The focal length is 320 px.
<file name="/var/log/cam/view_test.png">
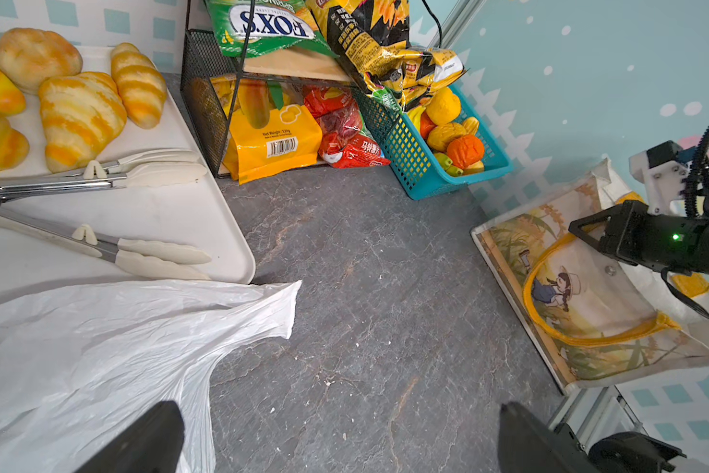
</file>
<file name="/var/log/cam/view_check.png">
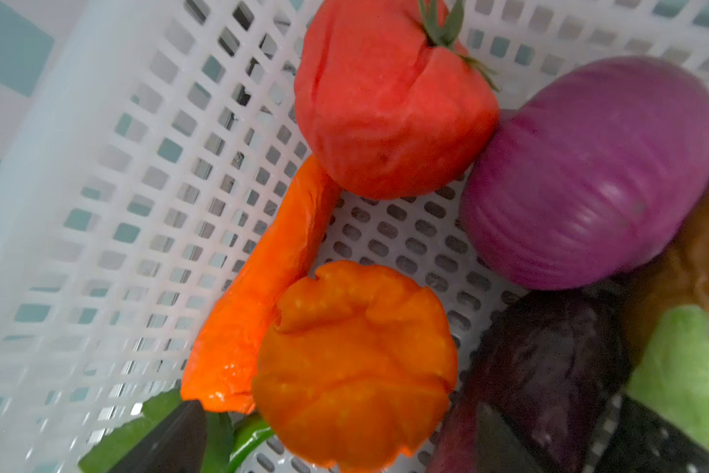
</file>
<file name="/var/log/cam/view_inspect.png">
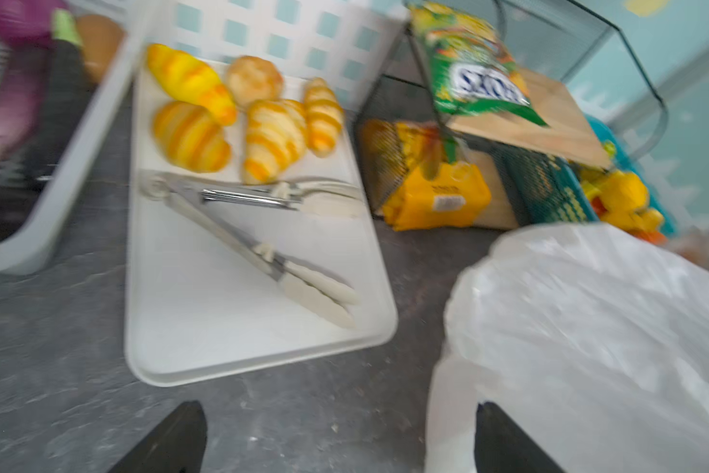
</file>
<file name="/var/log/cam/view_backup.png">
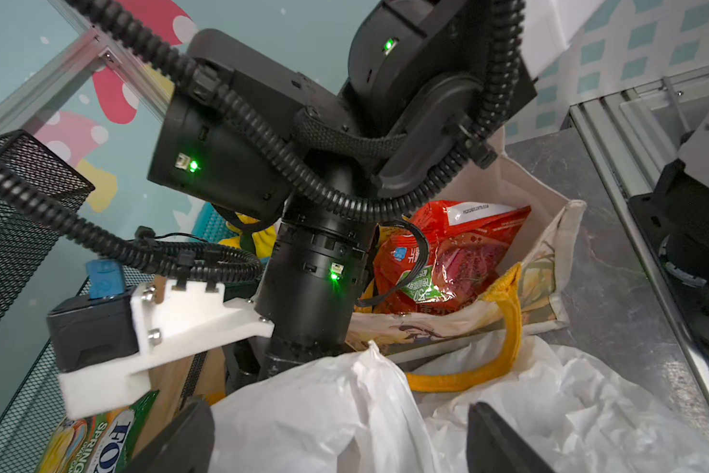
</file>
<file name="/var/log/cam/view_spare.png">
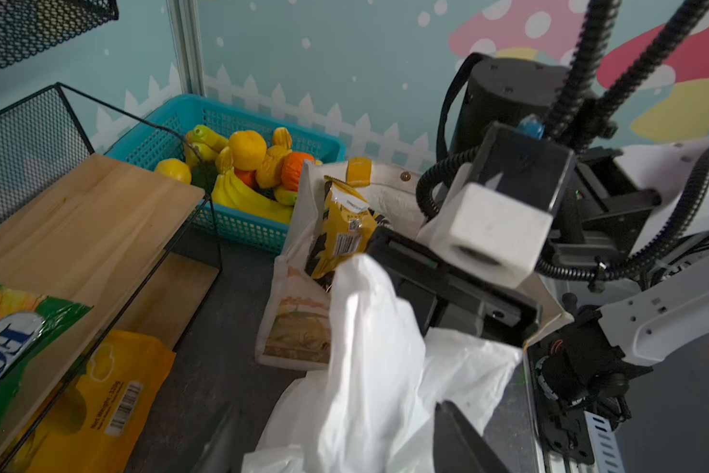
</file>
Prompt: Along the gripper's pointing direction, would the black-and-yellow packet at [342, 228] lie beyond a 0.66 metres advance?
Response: no

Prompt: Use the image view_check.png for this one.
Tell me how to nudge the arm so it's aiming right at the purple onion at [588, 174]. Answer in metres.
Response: right: 0.07, then up: 0.06

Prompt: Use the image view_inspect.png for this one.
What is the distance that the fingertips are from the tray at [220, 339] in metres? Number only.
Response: 0.24

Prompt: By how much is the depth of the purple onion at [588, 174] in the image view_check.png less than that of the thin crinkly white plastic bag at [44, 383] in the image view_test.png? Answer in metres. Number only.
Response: 0.17

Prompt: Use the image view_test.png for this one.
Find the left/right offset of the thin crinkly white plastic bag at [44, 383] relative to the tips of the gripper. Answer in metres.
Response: left: 0.23

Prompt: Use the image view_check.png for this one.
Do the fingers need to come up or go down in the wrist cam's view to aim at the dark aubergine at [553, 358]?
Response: up

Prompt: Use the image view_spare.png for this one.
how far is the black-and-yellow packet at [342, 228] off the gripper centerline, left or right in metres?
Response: right: 0.01

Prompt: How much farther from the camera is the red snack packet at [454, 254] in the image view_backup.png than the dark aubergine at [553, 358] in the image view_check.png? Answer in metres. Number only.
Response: 0.23

